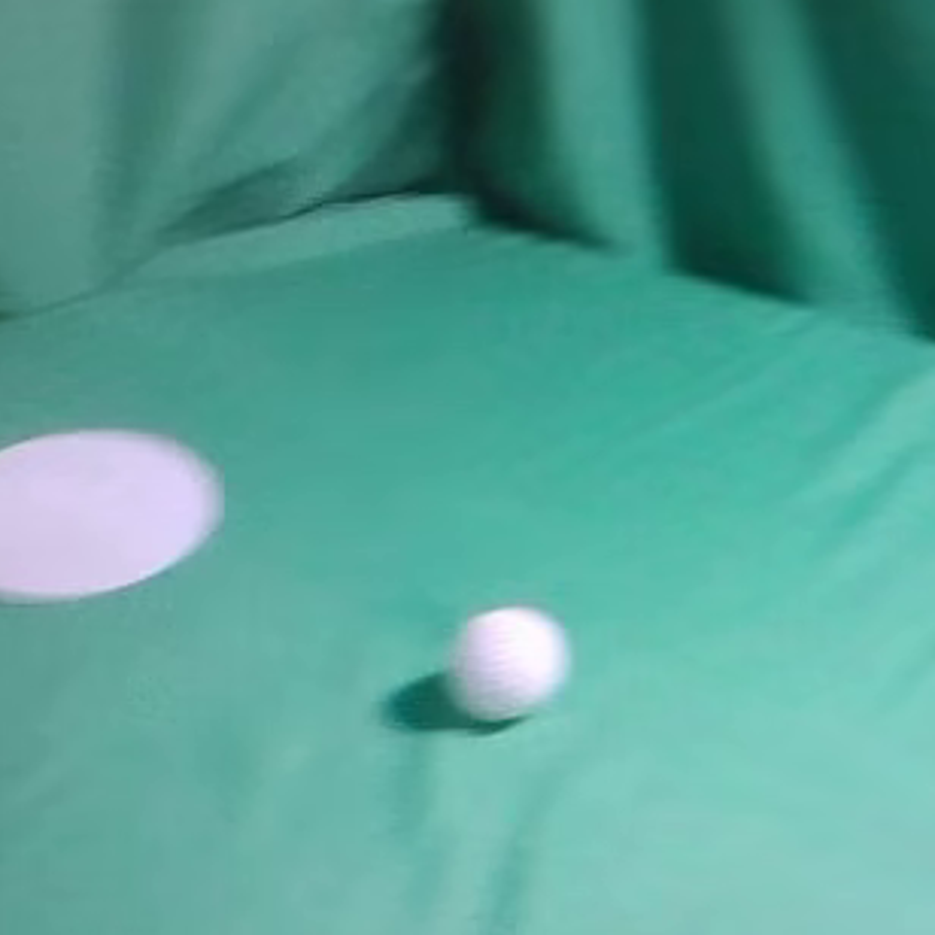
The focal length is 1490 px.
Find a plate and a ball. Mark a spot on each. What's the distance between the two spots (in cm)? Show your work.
Plate: pixel (68, 517), depth ~ 67.4 cm
Ball: pixel (502, 663), depth ~ 53.6 cm
Gap in the image plane ~ 21.9 cm
Depth gap = 67.4 - 53.6 = 13.8 cm
Straight-line distance = sqrt(gap in the image plane**2 + depth gap**2) = sqrt(21.9**2 + 13.8**2) = 25.9 cm
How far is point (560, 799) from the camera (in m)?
0.52
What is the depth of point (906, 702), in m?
0.56
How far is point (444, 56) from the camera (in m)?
0.99
